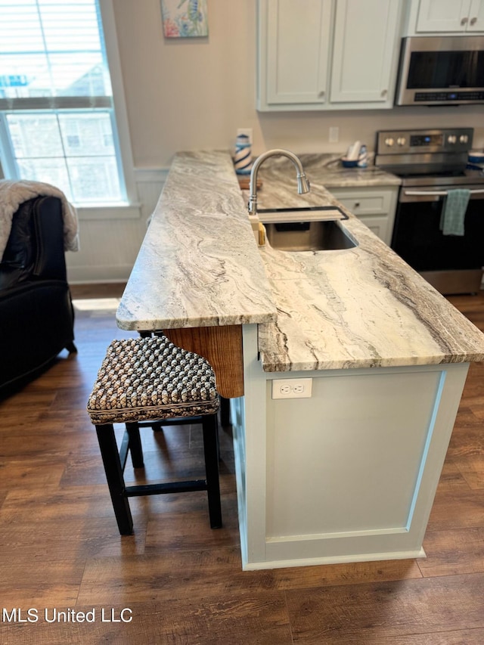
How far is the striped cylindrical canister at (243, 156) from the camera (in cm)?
316.0
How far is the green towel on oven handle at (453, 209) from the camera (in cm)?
304.5
